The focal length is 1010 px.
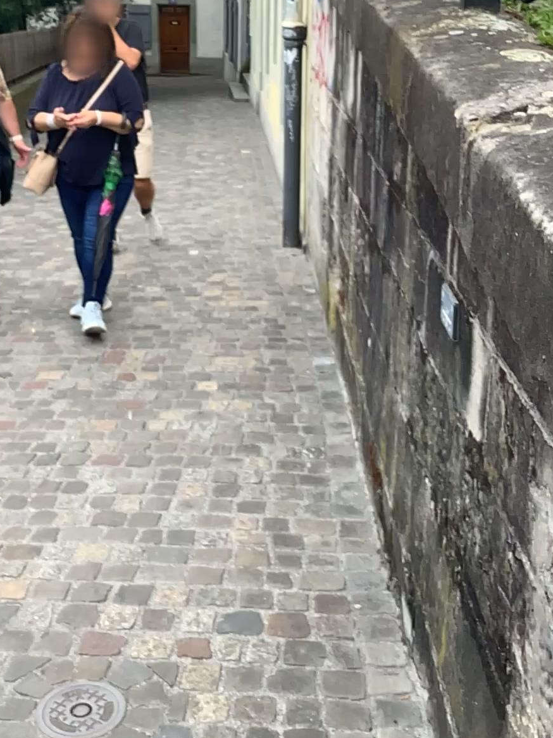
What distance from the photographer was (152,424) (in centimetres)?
366

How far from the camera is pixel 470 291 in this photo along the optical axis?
1280 mm

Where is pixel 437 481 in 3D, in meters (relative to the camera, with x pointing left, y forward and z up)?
(-0.29, 1.85, -0.20)

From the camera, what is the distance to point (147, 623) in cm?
247

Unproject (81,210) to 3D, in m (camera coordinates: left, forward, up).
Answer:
(0.89, 4.54, 0.72)

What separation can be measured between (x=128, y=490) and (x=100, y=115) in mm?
2024

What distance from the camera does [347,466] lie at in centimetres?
334

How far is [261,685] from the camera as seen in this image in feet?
7.41

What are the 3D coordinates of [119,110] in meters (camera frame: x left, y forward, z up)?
(0.71, 4.51, 1.17)

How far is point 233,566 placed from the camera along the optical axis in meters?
2.73

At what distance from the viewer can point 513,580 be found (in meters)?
1.40

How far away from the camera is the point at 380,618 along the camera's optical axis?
250cm

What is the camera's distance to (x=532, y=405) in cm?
128

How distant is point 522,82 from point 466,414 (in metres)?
0.52

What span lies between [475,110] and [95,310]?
3.40m
